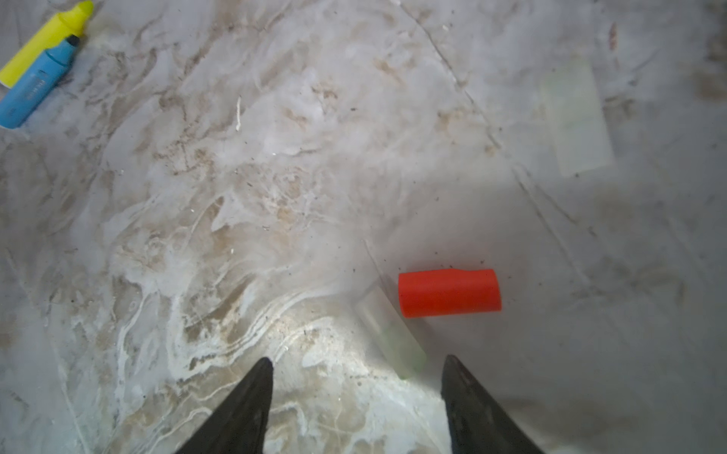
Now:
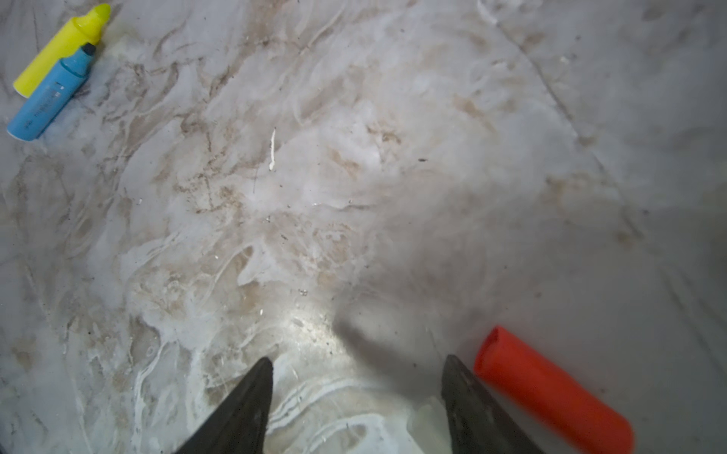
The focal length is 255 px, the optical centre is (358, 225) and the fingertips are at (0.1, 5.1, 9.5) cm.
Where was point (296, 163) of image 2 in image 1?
[258, 122]
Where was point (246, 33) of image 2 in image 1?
[215, 21]
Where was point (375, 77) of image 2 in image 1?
[316, 49]
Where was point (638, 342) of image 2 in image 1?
[501, 222]
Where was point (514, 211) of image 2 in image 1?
[418, 140]
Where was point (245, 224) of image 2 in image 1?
[216, 179]
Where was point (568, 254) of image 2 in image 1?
[455, 165]
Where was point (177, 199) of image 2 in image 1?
[157, 165]
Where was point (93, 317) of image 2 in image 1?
[76, 286]
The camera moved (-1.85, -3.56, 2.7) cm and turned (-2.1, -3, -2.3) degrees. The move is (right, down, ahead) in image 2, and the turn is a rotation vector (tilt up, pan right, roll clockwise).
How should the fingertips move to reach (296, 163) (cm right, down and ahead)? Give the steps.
In image 1: (258, 122)
Lens distortion: small, but non-square pixels can throw off triangulation
Estimated depth: about 12.2 cm
Right of the camera: about -2.9 cm
Down from the camera: about -2.8 cm
Offset = (right, down, depth) - fingertips = (-2.9, -2.8, 12.2) - (0.1, 5.1, 9.5) = (-3.0, -7.9, 2.7) cm
Would the fingertips close on that exact spot? no
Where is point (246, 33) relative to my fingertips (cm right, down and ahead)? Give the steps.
In image 1: (215, 21)
Lens distortion: small, but non-square pixels can throw off triangulation
Estimated depth: about 13.3 cm
Right of the camera: about -5.8 cm
Down from the camera: about -9.3 cm
Offset = (right, down, depth) - fingertips = (-5.8, -9.3, 13.3) - (0.1, 5.1, 9.5) = (-5.9, -14.4, 3.8) cm
Would the fingertips close on that exact spot? no
